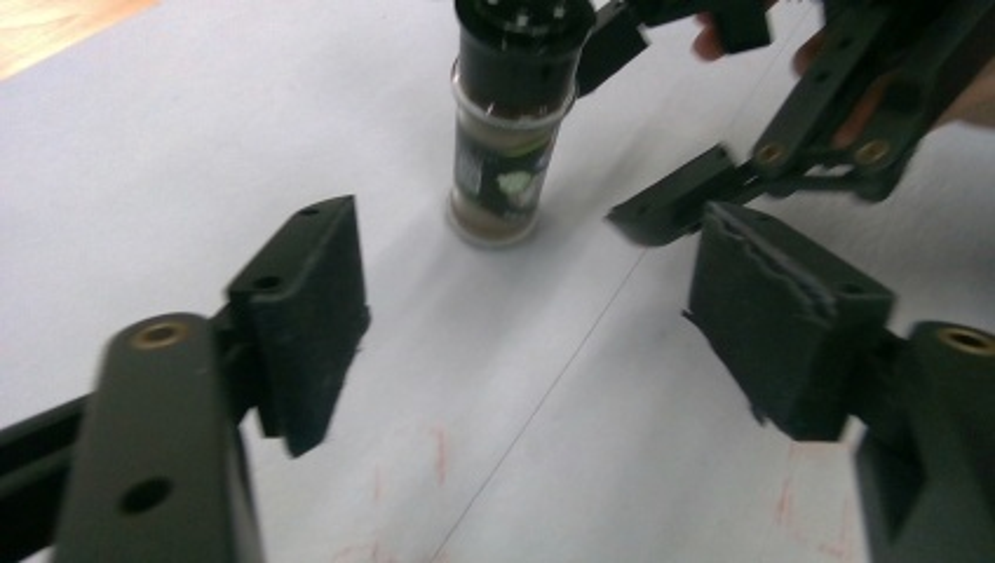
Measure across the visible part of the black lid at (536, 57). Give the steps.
Actual size ≈ 3.4 cm
Opposite edges: (461, 57), (578, 57)
Apparent size = 578 - 461 = 117 px
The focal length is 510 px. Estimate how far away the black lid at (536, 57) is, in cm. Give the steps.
Depth = focal length × actual size / apparent size = 510 × 3.4 / 117 = 14.8 cm
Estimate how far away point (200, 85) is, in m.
0.256
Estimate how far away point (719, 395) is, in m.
0.205
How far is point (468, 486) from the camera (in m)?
0.178
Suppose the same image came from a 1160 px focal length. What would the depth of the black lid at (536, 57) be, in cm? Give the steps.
Depth = focal length × actual size / apparent size = 1160 × 3.4 / 117 = 33.7 cm
